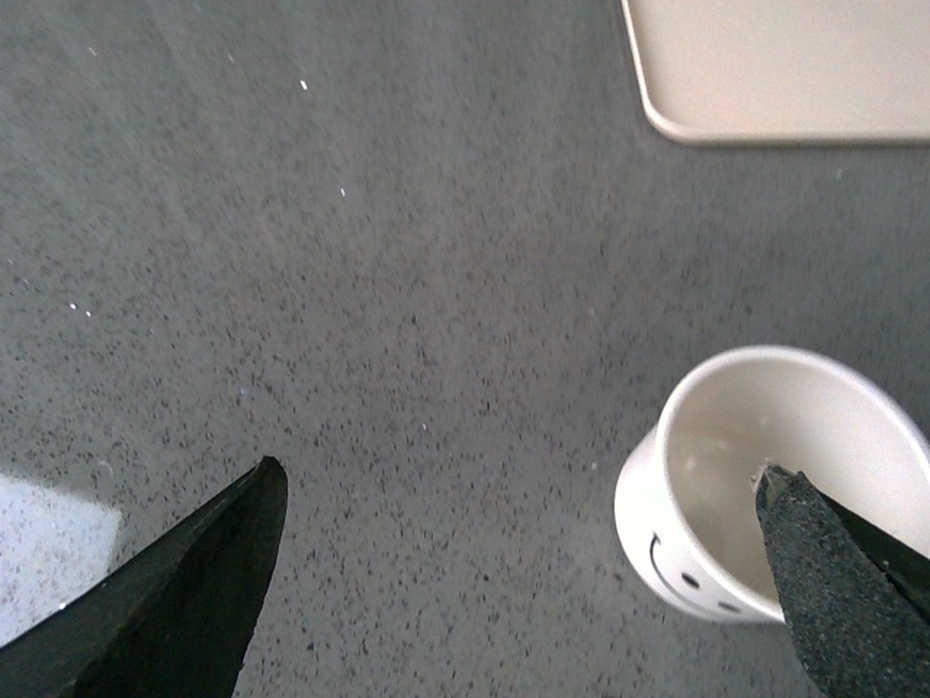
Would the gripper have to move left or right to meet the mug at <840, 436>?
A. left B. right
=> B. right
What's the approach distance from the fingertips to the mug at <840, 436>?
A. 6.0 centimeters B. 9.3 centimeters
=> B. 9.3 centimeters
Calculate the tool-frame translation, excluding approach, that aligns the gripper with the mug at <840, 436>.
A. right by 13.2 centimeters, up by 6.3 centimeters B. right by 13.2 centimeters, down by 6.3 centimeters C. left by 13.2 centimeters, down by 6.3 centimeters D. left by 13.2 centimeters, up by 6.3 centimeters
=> B. right by 13.2 centimeters, down by 6.3 centimeters
